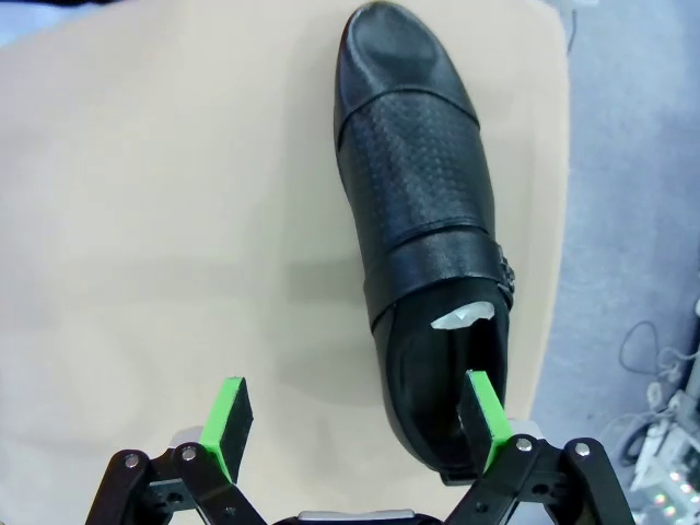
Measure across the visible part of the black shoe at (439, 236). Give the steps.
Actual size ≈ 6.8 cm
Edge pixels: (361, 253), (494, 226)
Apparent size = √((494 - 361)² + (253 - 226)²) = 136 px
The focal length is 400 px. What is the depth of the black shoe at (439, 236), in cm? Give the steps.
Depth = focal length · actual size / apparent size = 400 · 6.8 / 136 = 20.0 cm
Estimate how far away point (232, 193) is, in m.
0.236
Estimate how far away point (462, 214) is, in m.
0.172
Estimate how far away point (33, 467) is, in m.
0.294
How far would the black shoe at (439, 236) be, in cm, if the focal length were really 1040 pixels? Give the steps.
Depth = focal length · actual size / apparent size = 1040 · 6.8 / 136 = 52.0 cm
